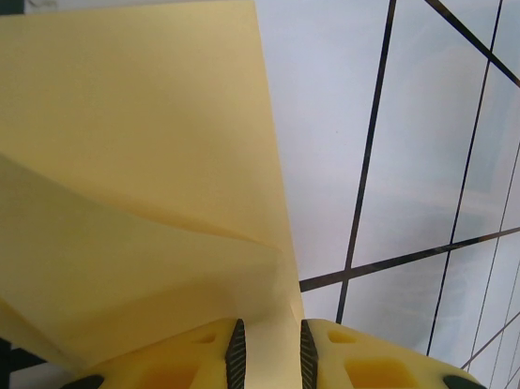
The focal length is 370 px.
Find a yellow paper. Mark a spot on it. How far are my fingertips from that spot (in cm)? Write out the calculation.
Where the fingertips would meet: at (272, 335), depth ≈ 9.4 cm
Yellow paper: at (130, 226), depth ≈ 6.8 cm
Forward = object depth − fingertip depth = 6.8 − 9.4 = -2.6 cm
Right of the fingertips ≈ -2.7 cm
Down from the fingertips ≈ -2.9 cm
Straight-line distance = √(forward² + right² + down²) = √((-2.6)² + (-2.7)² + (-2.9)²) = 4.7 cm
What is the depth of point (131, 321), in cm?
7.2
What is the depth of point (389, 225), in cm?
14.4
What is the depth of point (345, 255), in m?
0.126
